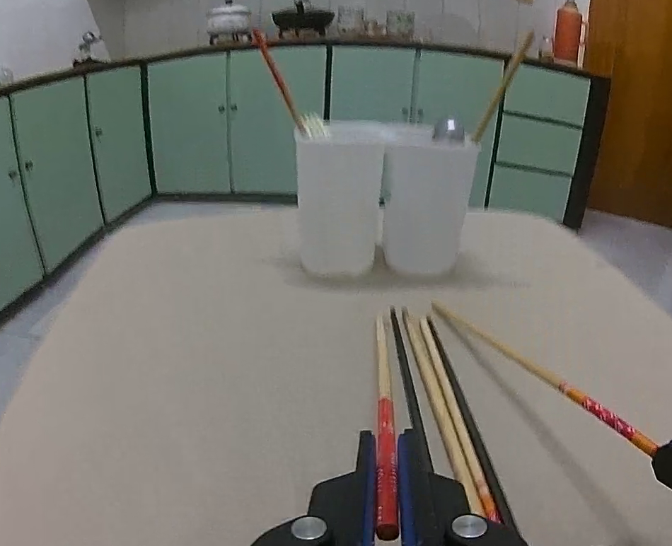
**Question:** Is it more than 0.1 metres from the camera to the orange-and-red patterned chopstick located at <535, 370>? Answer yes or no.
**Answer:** Yes.

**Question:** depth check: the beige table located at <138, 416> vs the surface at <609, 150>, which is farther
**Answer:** The surface at <609, 150>.

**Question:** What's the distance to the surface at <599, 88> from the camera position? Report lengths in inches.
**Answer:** 58.3 inches.

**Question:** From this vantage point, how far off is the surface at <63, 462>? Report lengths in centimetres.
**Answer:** 19.8 centimetres.

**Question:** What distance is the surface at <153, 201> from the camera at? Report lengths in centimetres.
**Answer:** 216.4 centimetres.

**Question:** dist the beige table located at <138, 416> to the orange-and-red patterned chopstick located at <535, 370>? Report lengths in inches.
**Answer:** 9.9 inches.

